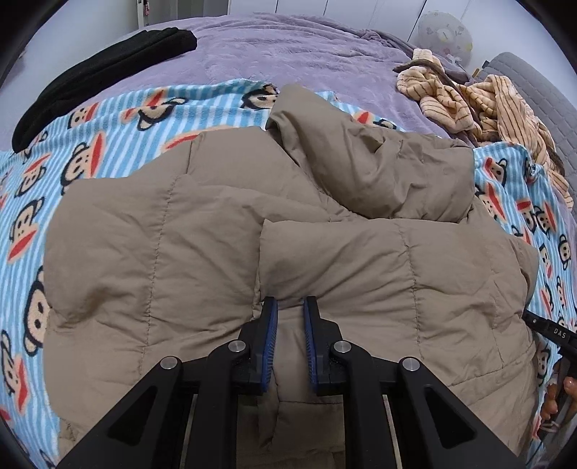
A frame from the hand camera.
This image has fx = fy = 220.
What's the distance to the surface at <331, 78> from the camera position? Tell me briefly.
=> Roughly 33.8 centimetres from the viewpoint.
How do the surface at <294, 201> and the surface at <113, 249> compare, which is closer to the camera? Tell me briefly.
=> The surface at <113, 249>, by the look of it.
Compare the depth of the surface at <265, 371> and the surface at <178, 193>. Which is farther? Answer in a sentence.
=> The surface at <178, 193> is the more distant one.
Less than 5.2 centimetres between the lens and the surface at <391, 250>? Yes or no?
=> No.
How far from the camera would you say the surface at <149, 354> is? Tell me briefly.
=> Maybe 8.4 centimetres.
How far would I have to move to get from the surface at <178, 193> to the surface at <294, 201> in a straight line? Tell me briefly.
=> Straight line: 6.9 centimetres.
